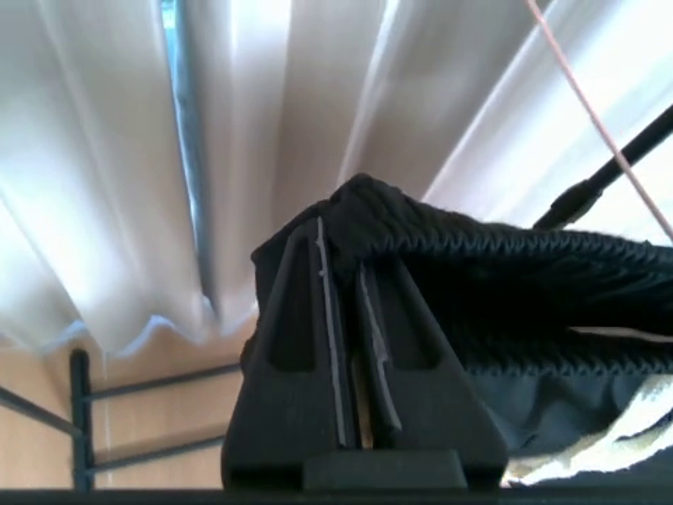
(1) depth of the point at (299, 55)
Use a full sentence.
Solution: The point at (299, 55) lies at roughly 59.2 centimeters from the camera.
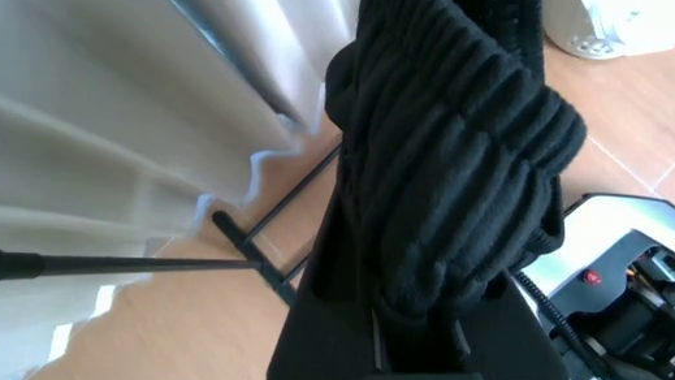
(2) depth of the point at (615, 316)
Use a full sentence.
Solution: The point at (615, 316) lies at roughly 85.4 centimeters from the camera.
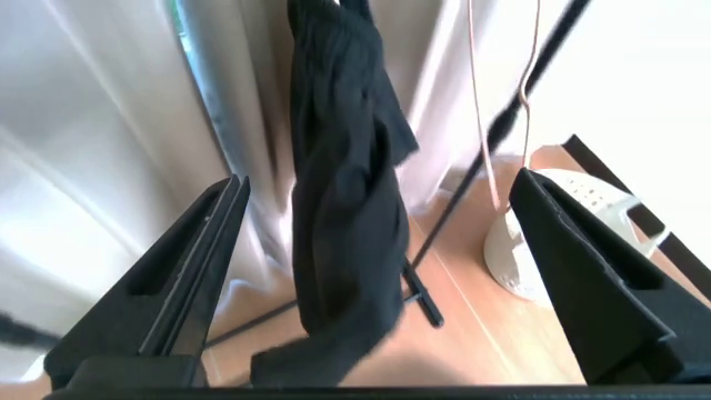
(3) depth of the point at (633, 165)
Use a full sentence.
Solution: The point at (633, 165) lies at roughly 139.7 centimeters from the camera.
